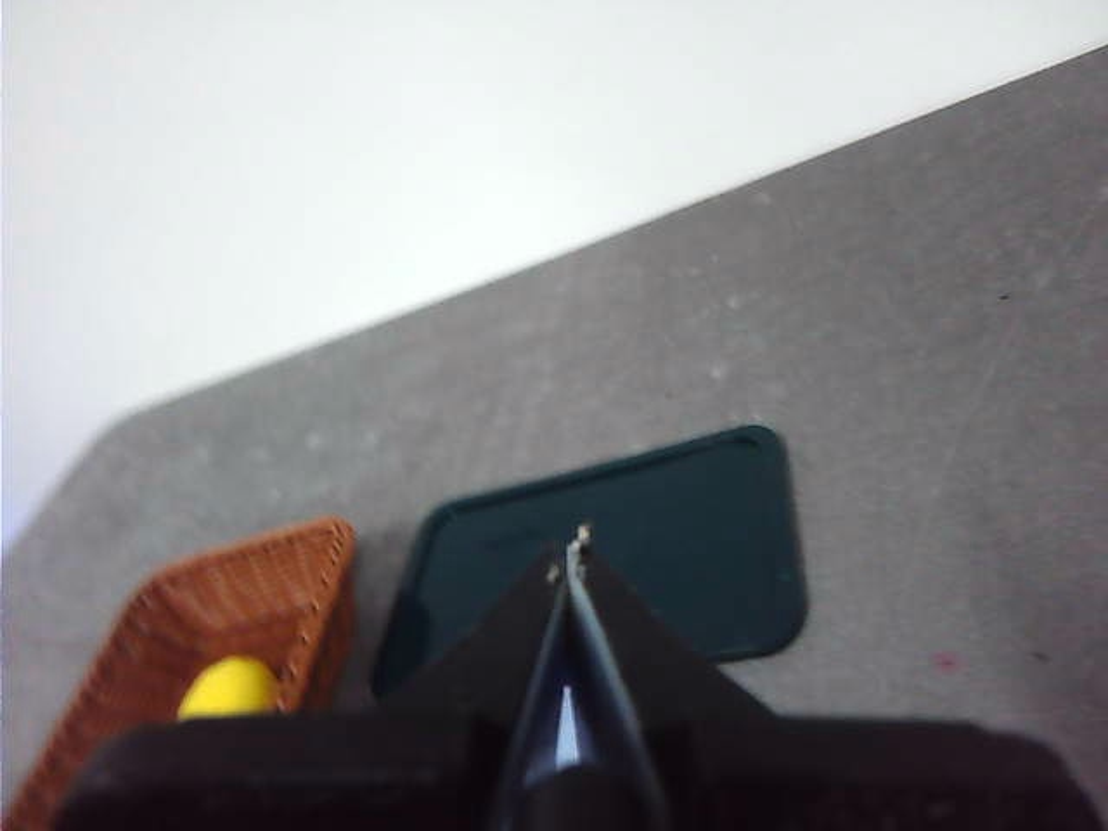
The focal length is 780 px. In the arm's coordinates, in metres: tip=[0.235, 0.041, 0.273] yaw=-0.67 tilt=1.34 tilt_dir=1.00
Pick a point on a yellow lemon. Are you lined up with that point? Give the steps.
Yellow lemon: pixel (236, 684)
Where the gripper would land if it went straight down: below the picture
Gap right in the picture ≈ -0.294 m
Gap up in the picture ≈ 0.199 m
Picture right, in the arm's axes = (cos(yaw), sin(yaw)) = (cos(-0.67), sin(-0.67)) = (0.784, -0.621)
Picture up, in the arm's axes = (-sin(yaw), cos(yaw)) = (0.621, 0.784)
Move = gap right × picture right + gap up × picture up = -0.294 × (0.784, -0.621) + 0.199 × (0.621, 0.784) = (-0.107, 0.339) m
New position = tip + move = (0.235, 0.041) + (-0.107, 0.339) = (0.128, 0.380) m
Distance to move = √((-0.107)² + 0.339²) = 0.355 m
Lined up (within 0.02 m)? 0.355 ≥ 0.02, so no
